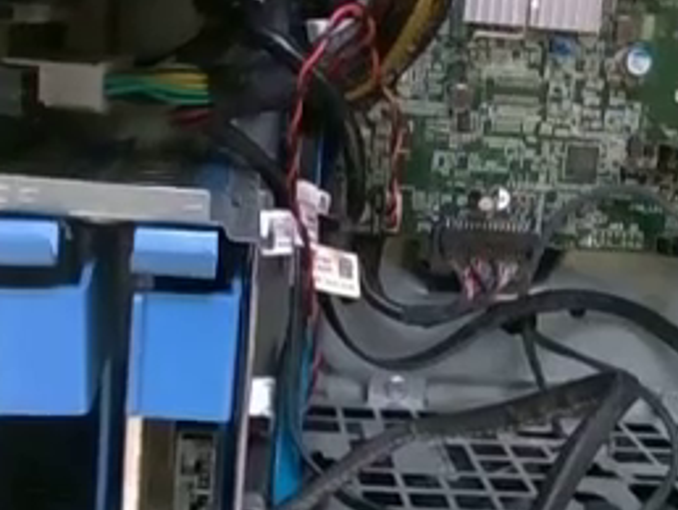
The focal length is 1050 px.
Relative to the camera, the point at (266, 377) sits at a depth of 27.3 cm.
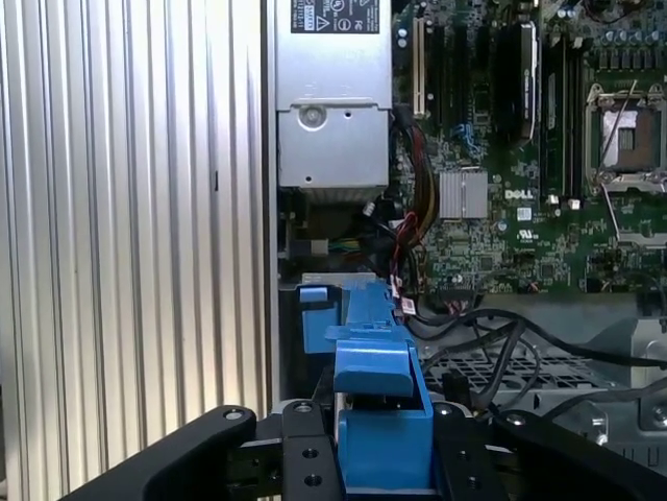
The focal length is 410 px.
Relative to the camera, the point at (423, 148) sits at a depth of 31.0 cm.
